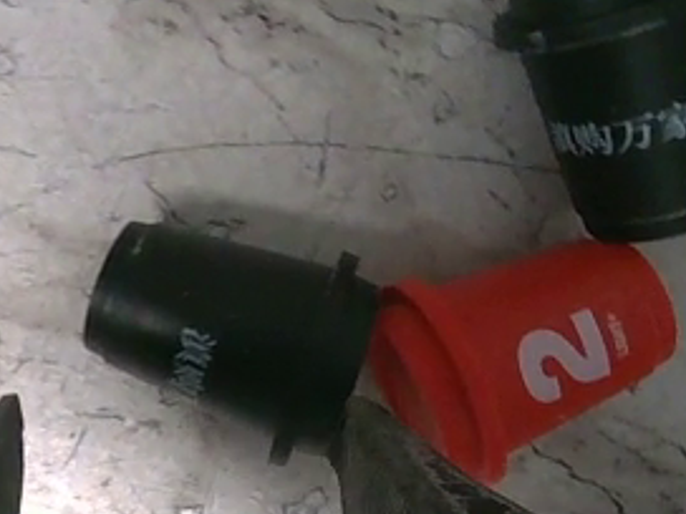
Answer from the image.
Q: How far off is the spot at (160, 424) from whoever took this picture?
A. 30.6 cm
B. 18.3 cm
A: B.
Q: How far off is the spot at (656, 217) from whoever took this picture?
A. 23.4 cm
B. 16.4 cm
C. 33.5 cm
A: B.
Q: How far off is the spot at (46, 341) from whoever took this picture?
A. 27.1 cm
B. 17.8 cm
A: B.
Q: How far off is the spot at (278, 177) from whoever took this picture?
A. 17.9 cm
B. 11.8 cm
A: A.
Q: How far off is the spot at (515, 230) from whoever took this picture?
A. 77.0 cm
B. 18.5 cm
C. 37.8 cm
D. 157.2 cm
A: B.
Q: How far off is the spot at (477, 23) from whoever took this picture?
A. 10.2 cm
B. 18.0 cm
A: B.
